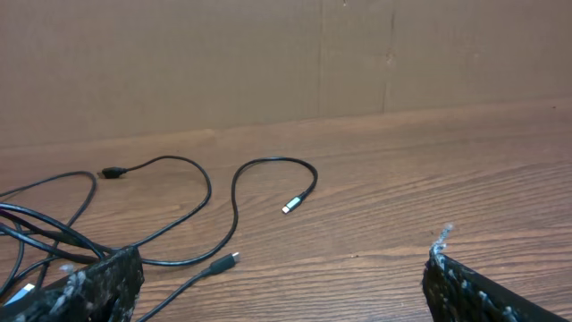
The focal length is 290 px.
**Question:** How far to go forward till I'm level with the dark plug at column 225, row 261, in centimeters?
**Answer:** About 14.7 cm along the axis.

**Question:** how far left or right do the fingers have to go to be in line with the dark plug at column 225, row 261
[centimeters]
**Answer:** It's 6.2 cm to the left.

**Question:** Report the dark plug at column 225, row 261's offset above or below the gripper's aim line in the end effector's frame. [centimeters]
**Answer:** It's 14.7 cm down in the gripper's frame.

